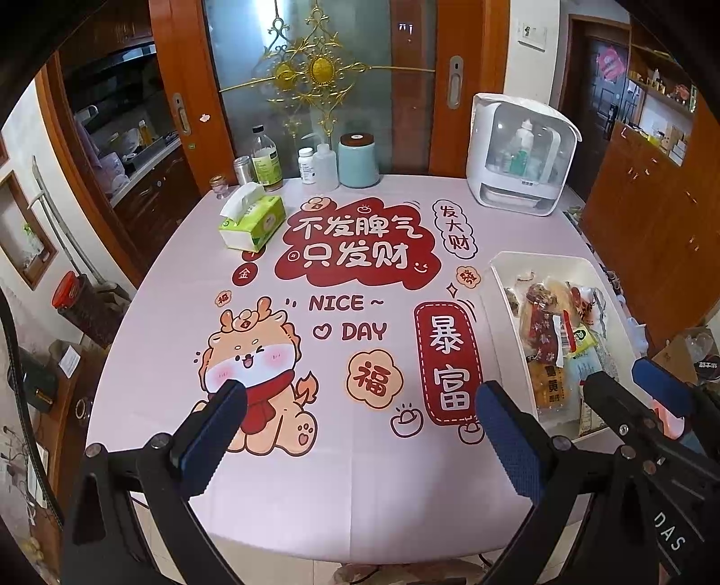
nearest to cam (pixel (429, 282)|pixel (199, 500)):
pixel (199, 500)
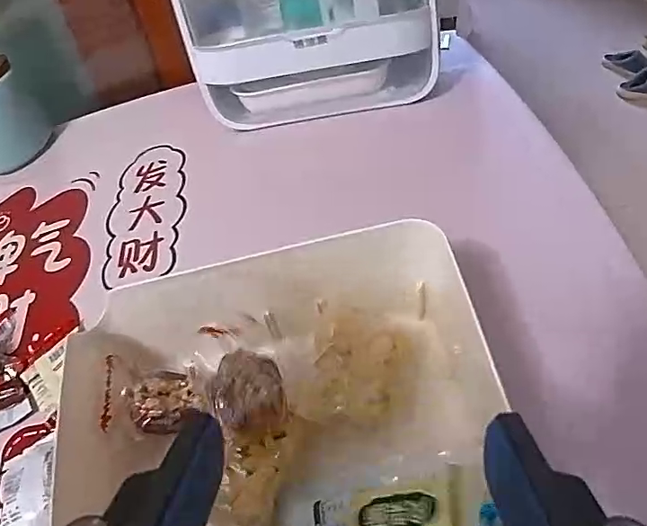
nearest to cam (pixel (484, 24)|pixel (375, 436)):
pixel (375, 436)
